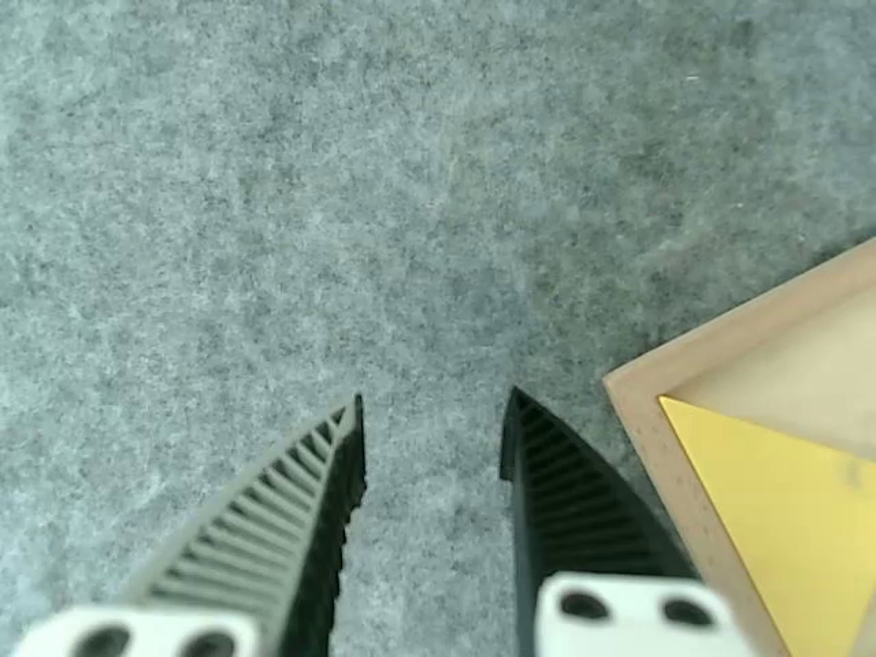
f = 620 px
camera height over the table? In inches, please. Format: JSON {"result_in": 6.8}
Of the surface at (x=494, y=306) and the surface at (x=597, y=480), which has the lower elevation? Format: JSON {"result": "surface at (x=494, y=306)"}
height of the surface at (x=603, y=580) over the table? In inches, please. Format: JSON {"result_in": 3.7}
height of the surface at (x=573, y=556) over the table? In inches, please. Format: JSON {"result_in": 3.5}
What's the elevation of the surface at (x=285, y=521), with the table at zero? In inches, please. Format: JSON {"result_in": 3.2}
